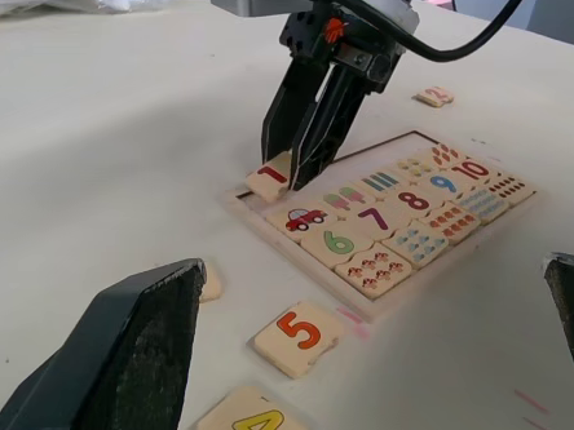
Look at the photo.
1. From point (234, 205), how far is point (140, 367)?
A) 11.2cm
B) 5.3cm
C) 2.5cm
D) 23.6cm
D)
2. how about point (345, 195), is it farther than 40cm from the camera
A) No
B) Yes
A)
3. What's the distance from my viewpoint to point (233, 320)?
A) 23.4cm
B) 49.4cm
C) 11.1cm
A)
4. Camera-to-point (234, 205) range?
A) 30.5cm
B) 19.7cm
A)
